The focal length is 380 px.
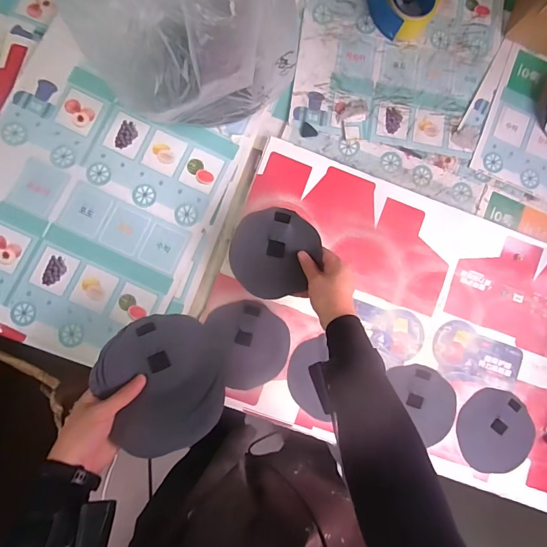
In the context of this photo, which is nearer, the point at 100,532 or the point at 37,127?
the point at 100,532

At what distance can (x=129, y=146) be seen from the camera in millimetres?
661

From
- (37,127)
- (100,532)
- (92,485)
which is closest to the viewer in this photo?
(100,532)

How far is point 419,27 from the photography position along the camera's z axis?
70.0 centimetres

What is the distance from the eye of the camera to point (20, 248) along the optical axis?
0.645 metres

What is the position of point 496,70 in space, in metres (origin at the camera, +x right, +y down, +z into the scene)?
(0.447, -0.406, 0.722)

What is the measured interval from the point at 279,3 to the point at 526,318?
2.216 feet

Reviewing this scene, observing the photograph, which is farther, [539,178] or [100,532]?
[539,178]

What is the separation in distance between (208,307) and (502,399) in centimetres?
55.9

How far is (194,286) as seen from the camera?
651 mm

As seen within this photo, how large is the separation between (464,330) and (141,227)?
0.611 m

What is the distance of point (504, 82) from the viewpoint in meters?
0.720

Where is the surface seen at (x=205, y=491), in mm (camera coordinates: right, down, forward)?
(-94, 305, 539)

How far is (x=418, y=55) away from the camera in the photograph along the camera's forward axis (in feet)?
2.339

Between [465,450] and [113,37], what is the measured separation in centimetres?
84.3

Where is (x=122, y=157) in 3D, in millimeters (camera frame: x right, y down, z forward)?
(-261, -202, 660)

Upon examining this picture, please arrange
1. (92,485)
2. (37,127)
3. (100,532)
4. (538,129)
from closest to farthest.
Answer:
(100,532) < (92,485) < (37,127) < (538,129)

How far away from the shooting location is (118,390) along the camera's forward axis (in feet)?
1.709

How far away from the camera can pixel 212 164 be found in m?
0.663

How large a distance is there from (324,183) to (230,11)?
1.101 feet

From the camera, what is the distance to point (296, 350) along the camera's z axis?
0.662 meters

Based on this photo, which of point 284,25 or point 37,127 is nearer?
point 284,25

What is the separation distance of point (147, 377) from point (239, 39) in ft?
1.449
